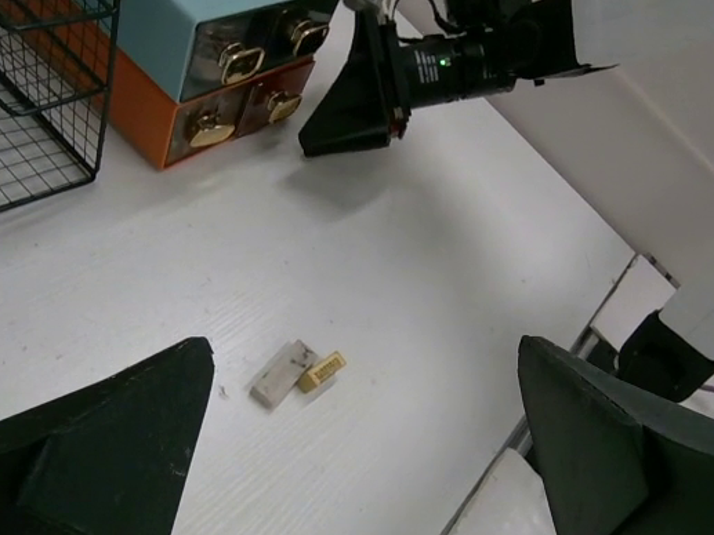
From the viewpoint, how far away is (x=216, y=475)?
1.138 feet

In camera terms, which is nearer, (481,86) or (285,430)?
(285,430)

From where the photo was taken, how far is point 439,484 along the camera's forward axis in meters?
0.41

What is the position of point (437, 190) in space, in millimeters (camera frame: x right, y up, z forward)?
(90, 85, 603)

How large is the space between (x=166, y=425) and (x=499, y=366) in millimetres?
425

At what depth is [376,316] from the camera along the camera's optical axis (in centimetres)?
47.2

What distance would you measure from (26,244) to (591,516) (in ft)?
1.30

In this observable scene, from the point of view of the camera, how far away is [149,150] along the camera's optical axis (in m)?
0.45

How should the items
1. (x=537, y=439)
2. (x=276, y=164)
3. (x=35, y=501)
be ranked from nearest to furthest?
(x=35, y=501) < (x=537, y=439) < (x=276, y=164)

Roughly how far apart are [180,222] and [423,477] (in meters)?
0.28

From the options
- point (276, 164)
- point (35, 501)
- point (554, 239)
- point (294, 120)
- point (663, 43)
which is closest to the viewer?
point (35, 501)

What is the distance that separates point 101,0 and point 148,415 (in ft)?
1.09

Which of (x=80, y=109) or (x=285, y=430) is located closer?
(x=285, y=430)

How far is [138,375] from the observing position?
0.366 feet

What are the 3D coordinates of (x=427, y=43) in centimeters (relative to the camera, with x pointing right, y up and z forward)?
(6.1, 19.4, 47.2)

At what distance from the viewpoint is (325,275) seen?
47.2 cm

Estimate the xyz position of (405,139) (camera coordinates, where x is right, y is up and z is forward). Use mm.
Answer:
(56, 147, 627)

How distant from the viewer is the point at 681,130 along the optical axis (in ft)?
2.08

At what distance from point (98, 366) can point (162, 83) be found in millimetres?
201

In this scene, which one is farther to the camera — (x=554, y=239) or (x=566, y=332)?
(x=554, y=239)

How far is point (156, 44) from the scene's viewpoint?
0.38 metres

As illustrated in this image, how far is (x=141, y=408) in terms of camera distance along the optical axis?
0.353ft

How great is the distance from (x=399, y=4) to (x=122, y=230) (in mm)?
565
